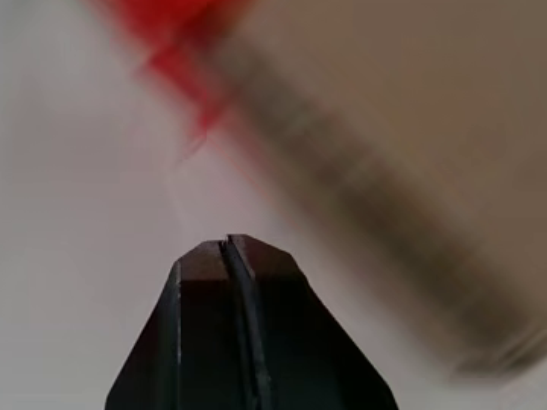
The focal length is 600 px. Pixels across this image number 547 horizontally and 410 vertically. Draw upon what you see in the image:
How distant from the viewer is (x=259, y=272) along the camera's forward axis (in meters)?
0.08

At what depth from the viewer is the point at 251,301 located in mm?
72

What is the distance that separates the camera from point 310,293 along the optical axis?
0.08 meters

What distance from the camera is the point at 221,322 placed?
0.228 feet
